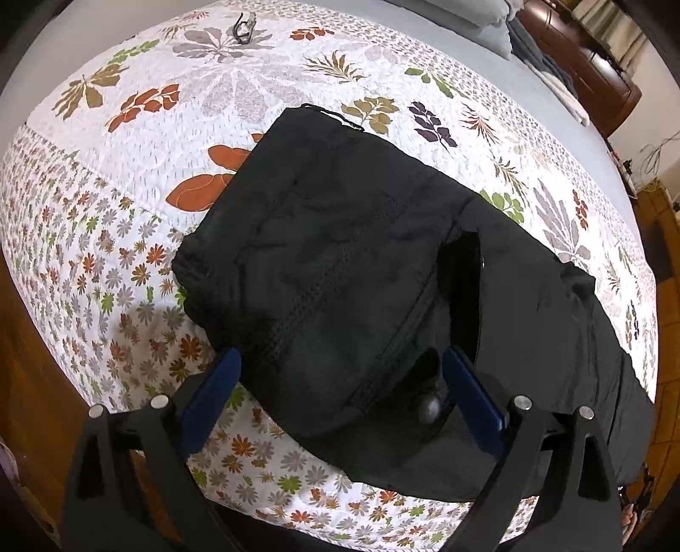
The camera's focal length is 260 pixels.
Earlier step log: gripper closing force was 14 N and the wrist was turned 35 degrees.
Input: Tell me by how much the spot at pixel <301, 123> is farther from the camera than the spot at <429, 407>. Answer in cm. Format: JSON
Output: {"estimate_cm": 2.9}
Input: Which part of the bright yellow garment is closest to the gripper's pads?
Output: The garment is black, not yellow.
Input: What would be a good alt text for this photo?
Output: A gripper with blue pads is held over a dark garment lying on a leaf-patterned bed cover.
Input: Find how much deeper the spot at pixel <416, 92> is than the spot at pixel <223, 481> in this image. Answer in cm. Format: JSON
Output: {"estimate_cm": 18.5}
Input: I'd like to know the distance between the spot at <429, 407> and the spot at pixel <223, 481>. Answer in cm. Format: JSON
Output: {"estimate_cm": 12.8}
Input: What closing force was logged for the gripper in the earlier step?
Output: 14 N
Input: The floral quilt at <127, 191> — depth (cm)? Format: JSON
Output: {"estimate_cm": 13.8}
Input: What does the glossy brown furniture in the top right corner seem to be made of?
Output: It seems to be made of polished wood.
